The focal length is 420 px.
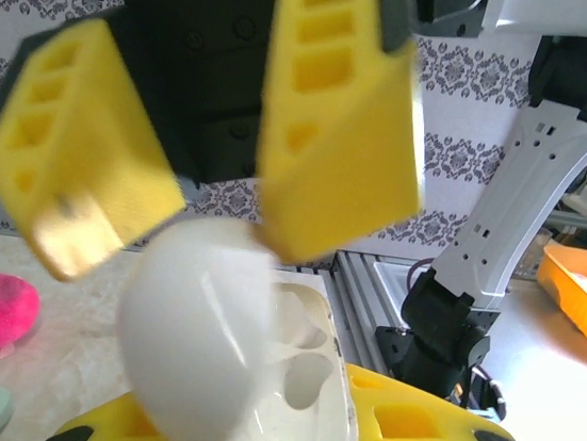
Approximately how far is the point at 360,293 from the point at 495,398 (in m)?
0.234

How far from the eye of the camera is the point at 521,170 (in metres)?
0.386

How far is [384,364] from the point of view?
1.757ft

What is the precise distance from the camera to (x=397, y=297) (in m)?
0.671

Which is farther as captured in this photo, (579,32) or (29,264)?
(29,264)

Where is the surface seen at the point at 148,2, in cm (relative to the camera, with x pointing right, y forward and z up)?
(-4.1, 11.8, 6.2)

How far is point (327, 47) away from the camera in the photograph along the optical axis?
0.076 metres

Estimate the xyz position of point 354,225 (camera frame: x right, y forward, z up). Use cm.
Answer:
(1.0, 7.3, -0.1)

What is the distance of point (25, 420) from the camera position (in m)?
0.363

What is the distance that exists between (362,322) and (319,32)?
560 millimetres

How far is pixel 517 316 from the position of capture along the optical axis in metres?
0.693

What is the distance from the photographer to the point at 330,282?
2.311 ft

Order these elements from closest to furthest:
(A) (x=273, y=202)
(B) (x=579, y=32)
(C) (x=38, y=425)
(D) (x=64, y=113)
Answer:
(A) (x=273, y=202) < (D) (x=64, y=113) < (B) (x=579, y=32) < (C) (x=38, y=425)

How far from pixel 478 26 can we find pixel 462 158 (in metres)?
0.516

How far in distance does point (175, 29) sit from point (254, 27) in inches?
0.92

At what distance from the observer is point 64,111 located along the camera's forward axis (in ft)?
0.286

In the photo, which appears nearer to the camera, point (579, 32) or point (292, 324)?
point (292, 324)

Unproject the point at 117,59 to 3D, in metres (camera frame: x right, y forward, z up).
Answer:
(-0.046, 0.108, 0.042)

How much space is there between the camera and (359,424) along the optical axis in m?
0.061

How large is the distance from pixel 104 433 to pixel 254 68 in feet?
0.343

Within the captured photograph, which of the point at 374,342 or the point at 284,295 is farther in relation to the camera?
the point at 374,342

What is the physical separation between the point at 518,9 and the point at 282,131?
25.1cm

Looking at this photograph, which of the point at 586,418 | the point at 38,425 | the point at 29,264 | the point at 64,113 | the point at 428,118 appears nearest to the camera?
the point at 64,113
